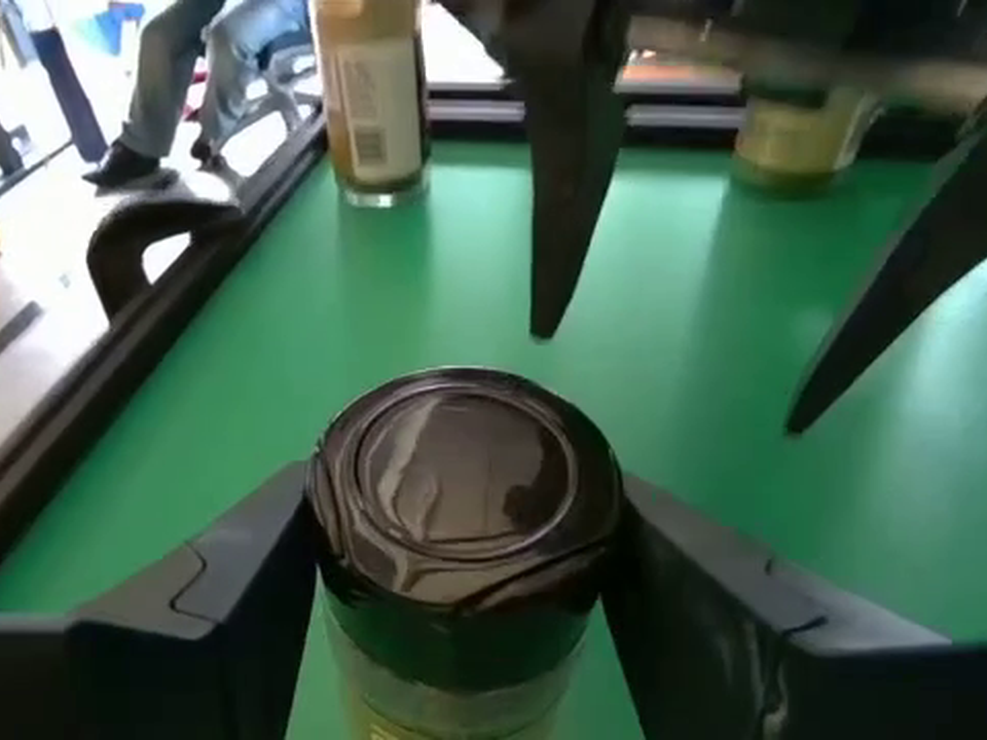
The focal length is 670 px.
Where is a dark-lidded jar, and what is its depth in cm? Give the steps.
Pixel: (463, 490)
Endpoints: (321, 553), (607, 553)
Size in pixels = 607 - 321 = 286 px
True size: about 3.5 cm
Depth = focal length * true size / size in pixels = 670 * 3.5 / 286 = 8.2 cm
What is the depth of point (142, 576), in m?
0.066
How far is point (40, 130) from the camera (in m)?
2.645
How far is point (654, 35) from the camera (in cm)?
16.4
